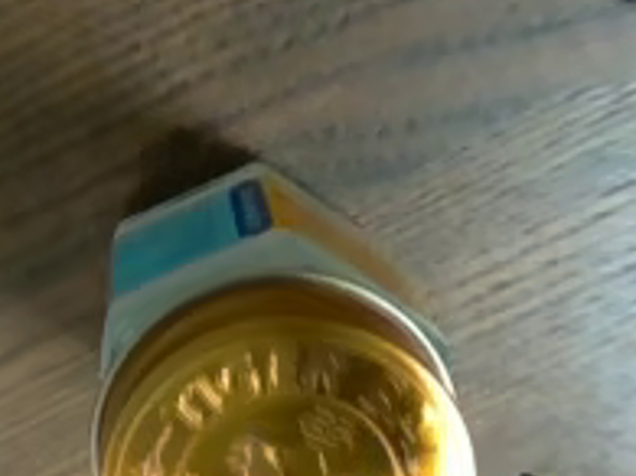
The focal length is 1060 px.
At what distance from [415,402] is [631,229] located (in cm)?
6.9

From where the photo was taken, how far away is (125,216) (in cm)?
15.1

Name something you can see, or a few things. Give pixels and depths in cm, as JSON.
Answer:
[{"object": "small gold-lidded jar", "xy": [285, 464], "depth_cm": 10.8}]

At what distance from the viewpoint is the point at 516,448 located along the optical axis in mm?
174

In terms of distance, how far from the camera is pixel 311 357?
10.5cm

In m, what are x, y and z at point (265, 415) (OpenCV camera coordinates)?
(-0.006, 0.017, 0.106)

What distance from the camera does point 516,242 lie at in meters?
0.16

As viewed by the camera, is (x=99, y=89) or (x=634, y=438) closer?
(x=99, y=89)

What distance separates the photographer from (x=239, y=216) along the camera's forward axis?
5.20 inches

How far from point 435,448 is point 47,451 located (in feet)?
0.25

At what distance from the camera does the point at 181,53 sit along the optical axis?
14.5 centimetres

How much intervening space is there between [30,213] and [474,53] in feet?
0.22

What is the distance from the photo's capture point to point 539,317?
6.57 inches

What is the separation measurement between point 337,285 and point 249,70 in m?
0.05

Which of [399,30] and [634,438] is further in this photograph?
[634,438]

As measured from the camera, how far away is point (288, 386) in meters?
0.11

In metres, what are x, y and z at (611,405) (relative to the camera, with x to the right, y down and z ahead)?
(0.044, 0.025, 0.174)
